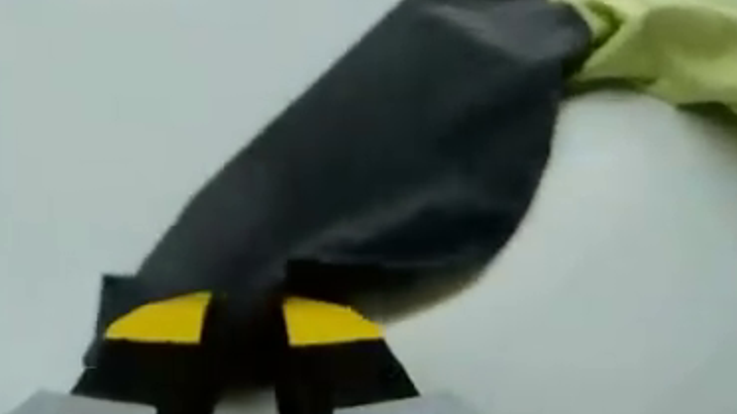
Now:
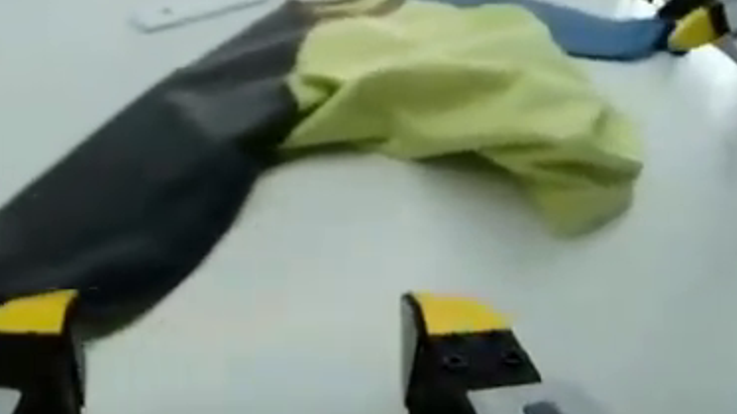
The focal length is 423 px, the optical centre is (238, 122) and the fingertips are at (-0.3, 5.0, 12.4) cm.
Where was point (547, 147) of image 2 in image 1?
out of view
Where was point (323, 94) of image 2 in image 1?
[608, 24]
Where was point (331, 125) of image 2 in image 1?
[617, 59]
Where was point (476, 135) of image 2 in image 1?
out of view
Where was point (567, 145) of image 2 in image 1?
out of view
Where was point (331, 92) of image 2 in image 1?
[616, 23]
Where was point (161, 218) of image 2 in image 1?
[474, 156]
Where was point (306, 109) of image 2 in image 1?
[597, 39]
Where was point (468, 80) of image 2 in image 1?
[725, 29]
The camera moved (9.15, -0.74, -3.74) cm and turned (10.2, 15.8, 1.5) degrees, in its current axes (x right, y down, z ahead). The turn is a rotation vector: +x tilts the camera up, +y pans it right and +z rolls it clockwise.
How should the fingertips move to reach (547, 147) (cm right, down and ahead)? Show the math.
Match in image 1: out of view, so can't triangulate
Depth: about 16.3 cm
Right of the camera: about 14.9 cm
Down from the camera: about 1.2 cm
From the fingertips = (right, down, depth) - fingertips = (14.9, 1.2, 16.3) - (-0.3, 5.0, 12.4) = (15.2, -3.8, 3.9) cm
Between the fingers? no
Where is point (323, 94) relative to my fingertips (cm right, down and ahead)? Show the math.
Match in image 1: (608, 24)
Lens distortion: too large to triangulate
Depth: about 24.1 cm
Right of the camera = (x - centre x) * depth / focal length = (323 - 238) * 24.1 / 423 = 4.8 cm
Down from the camera = (y - centre y) * depth / focal length = (94 - 122) * 24.1 / 423 = -1.6 cm
From the fingertips = (right, down, depth) - fingertips = (4.8, -1.6, 24.1) - (-0.3, 5.0, 12.4) = (5.1, -6.6, 11.7) cm
Between the fingers? no
